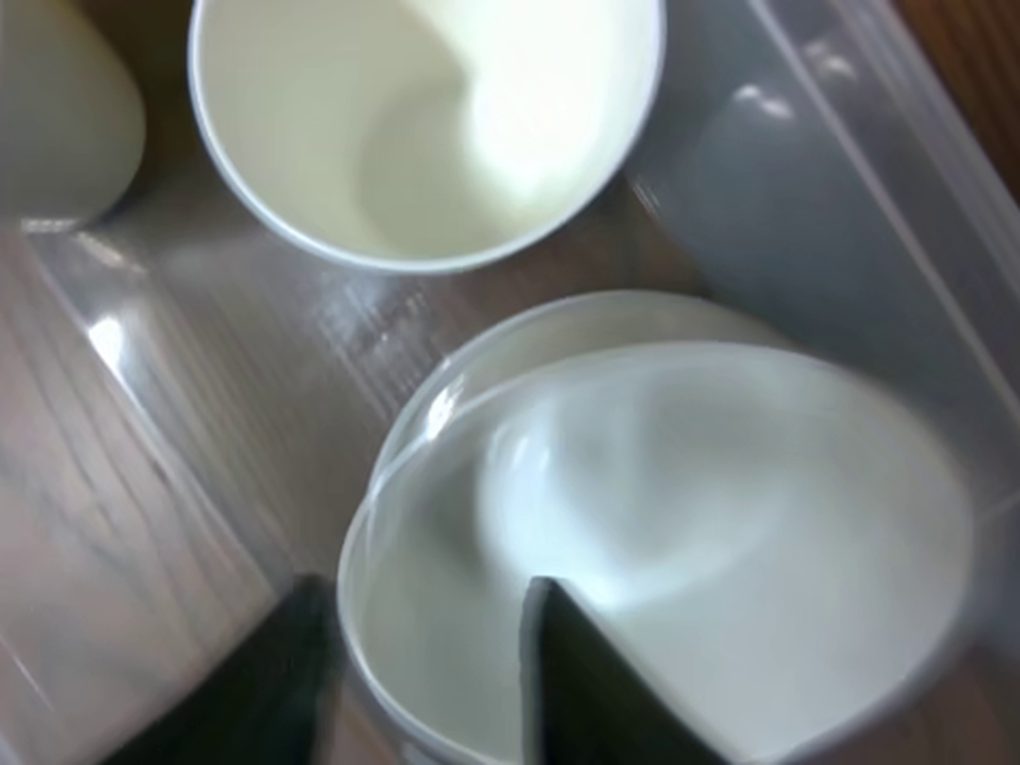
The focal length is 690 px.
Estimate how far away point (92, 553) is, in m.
0.22
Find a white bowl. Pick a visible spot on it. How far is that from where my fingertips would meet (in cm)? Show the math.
Where the fingertips would meet: pixel (421, 633), depth ≈ 9.5 cm
White bowl: pixel (421, 124), depth ≈ 19.8 cm
Forward = object depth - fingertip depth = 19.8 - 9.5 = 10.3 cm
Right of the fingertips ≈ 0.0 cm
Down from the fingertips ≈ -10.8 cm
Straight-line distance = sqrt(forward^2 + right^2 + down^2) = sqrt(10.3^2 + 0.0^2 + (-10.8)^2) = 14.9 cm
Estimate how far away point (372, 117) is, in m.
0.20
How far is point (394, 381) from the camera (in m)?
0.21
